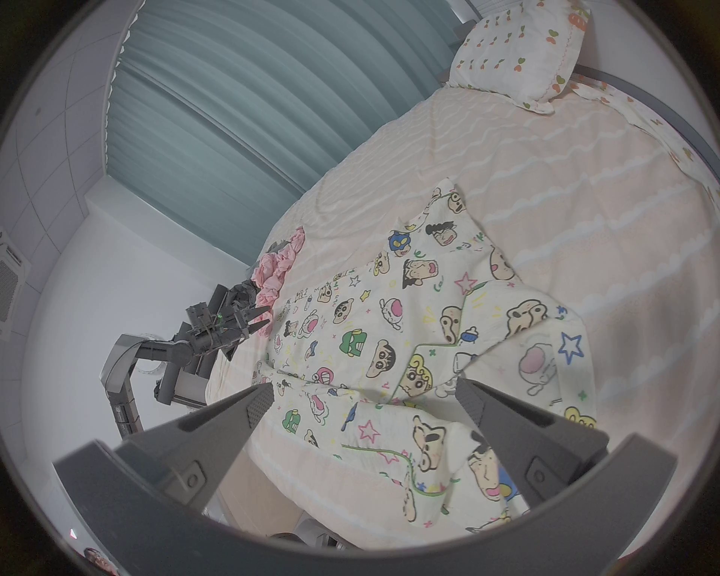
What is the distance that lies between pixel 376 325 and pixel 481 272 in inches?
6.36

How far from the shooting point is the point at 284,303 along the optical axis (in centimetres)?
58.0

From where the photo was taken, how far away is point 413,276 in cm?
25.6

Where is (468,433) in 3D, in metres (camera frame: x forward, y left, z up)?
(0.099, -0.071, -0.095)

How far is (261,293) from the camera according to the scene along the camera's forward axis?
66.2cm

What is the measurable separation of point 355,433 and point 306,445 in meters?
0.160

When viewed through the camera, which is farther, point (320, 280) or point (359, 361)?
point (320, 280)

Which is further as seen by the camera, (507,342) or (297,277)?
(297,277)

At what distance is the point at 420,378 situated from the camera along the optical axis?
19.5cm

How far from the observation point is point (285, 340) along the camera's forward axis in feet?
1.520

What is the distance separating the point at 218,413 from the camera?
0.168 ft

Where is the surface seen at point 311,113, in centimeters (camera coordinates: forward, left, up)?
(101.3, 32.3, 118.0)

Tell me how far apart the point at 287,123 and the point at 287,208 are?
78.6cm

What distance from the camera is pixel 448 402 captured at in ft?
0.564

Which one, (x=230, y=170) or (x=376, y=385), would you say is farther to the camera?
(x=230, y=170)

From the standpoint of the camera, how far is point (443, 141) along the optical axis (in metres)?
0.392

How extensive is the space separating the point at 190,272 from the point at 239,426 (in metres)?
2.939

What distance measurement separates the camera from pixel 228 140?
1.129m

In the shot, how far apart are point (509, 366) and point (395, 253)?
0.224 m

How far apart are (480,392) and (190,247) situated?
308.1 centimetres

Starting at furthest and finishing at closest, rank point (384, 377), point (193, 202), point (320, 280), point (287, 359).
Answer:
point (193, 202) → point (320, 280) → point (287, 359) → point (384, 377)

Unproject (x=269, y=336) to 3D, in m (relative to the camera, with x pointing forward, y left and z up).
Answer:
(0.549, 0.274, -0.145)

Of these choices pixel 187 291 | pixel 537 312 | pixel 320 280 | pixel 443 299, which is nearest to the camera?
pixel 537 312
